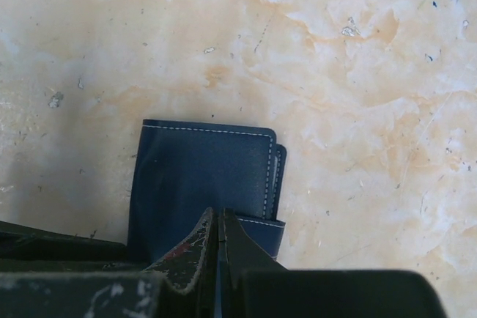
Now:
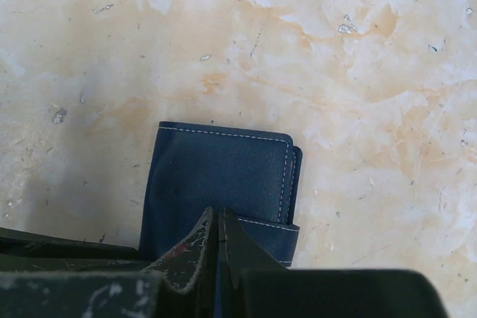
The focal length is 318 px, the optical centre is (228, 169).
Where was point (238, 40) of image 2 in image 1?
[243, 34]
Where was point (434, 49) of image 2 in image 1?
[430, 58]
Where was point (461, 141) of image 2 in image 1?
[446, 149]
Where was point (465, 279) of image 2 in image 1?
[437, 277]
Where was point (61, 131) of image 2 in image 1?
[57, 116]
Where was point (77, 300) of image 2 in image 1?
on the gripper
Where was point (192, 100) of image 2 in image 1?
[193, 93]
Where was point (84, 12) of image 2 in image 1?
out of view
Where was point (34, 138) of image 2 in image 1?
[28, 121]
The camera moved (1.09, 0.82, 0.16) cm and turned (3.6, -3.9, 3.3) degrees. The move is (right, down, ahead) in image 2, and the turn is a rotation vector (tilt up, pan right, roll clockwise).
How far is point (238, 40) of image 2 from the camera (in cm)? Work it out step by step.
In image 1: (243, 34)
Lens distortion: small
Corrected for the turn = (243, 34) rotated by (-3.6, 3.9, -3.3) degrees = (257, 55)
Disparity in x = 257 − 238 = 19 px
Pixels from centre = 257 − 228 = 29 px
Depth = (focal length × move right − pixels from centre × move ahead) ÷ disparity = (318 × 1.09 − 29 × 0.16) ÷ 19 = (346.62 − 4.64) ÷ 19 = 341.98 ÷ 19 = 18.0 cm
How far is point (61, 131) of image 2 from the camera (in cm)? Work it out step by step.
In image 1: (57, 116)
Lens distortion: small
Corrected for the turn = (57, 116) rotated by (-3.6, 3.9, -3.3) degrees = (83, 147)
Disparity in x = 83 − 61 = 22 px
Pixels from centre = 83 − 228 = -145 px
Depth = (focal length × move right − pixels from centre × move ahead) ÷ disparity = (318 × 1.09 − (-145) × 0.16) ÷ 22 = (346.62 − (-23.2)) ÷ 22 = 369.82 ÷ 22 = 16.8 cm
